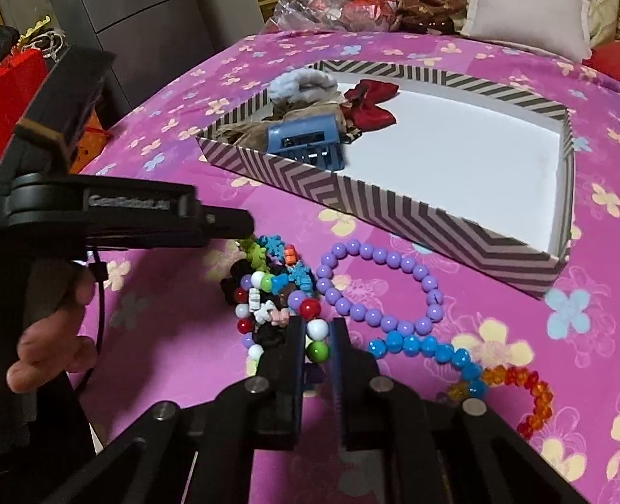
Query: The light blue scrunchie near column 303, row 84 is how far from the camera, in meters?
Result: approx. 0.311 m
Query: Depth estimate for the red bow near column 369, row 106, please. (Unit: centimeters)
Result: approx. 28.0 cm
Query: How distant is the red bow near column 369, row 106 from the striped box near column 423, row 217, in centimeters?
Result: approx. 17.8 cm
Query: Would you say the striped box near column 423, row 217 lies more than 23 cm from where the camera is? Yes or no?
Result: no
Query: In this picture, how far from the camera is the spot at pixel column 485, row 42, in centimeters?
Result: approx. 58.8 cm
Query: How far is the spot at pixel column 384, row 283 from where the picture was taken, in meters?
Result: approx. 0.172 m
